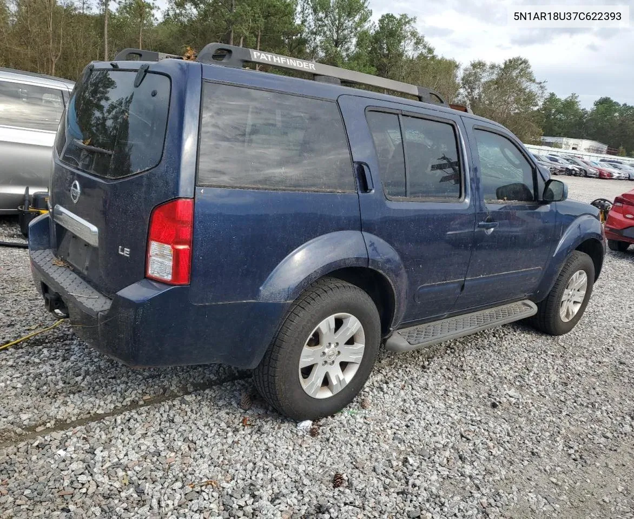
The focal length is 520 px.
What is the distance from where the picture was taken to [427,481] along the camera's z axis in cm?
262

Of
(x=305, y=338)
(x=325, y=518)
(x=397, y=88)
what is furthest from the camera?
(x=397, y=88)

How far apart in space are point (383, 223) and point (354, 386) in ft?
3.21

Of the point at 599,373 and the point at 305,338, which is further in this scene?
the point at 599,373

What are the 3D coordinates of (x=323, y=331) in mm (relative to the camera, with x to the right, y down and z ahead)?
(34, 392, 2863)

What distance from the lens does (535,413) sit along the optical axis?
3.43 metres

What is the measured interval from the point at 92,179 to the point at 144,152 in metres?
0.41

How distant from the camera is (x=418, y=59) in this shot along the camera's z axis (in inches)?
2309

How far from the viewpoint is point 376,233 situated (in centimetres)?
300

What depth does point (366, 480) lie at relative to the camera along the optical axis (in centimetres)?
258

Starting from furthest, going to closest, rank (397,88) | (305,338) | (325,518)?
(397,88), (305,338), (325,518)

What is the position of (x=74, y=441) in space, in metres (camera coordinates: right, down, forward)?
(-1.20, 0.90, 2.59)

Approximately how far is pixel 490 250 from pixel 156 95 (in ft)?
8.14

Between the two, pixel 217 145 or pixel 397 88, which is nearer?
pixel 217 145

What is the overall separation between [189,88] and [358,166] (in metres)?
1.03

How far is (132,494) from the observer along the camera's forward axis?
2.30 m

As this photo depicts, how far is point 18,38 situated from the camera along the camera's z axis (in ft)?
73.6

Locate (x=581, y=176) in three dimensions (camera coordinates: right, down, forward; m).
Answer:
(19.12, -5.99, 37.81)

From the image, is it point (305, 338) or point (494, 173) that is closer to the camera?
point (305, 338)

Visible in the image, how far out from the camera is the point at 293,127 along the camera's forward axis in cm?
271

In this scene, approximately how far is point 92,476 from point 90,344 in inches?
24.6

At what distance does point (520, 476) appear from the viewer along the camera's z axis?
9.04 feet

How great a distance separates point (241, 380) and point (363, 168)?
5.12ft
